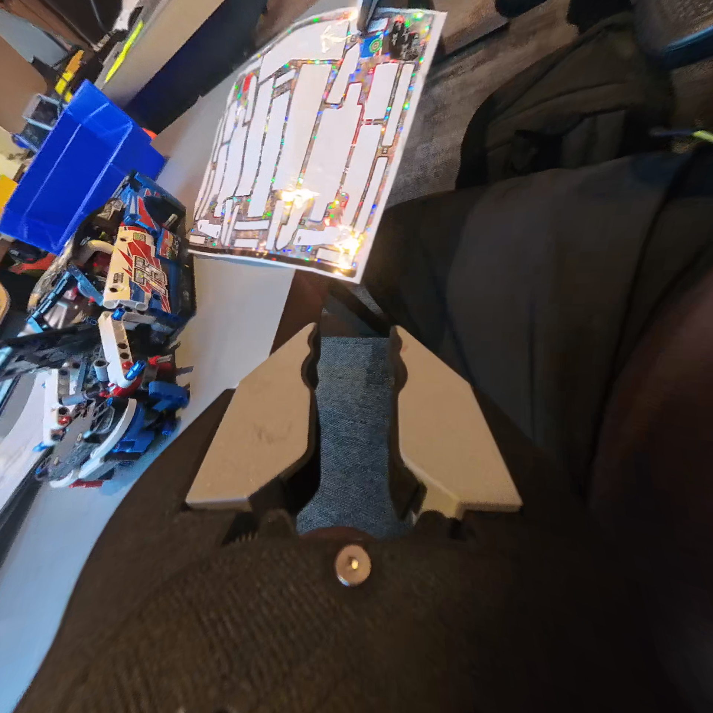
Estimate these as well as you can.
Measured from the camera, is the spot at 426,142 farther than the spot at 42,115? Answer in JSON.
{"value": false}
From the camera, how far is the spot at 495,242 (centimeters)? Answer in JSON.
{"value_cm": 20.8}
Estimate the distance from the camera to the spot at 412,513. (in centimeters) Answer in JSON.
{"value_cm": 7.6}
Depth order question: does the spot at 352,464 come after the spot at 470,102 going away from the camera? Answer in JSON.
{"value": false}
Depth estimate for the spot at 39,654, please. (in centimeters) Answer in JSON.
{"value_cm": 19.4}
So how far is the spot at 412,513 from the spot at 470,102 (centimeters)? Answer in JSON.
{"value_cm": 144.7}
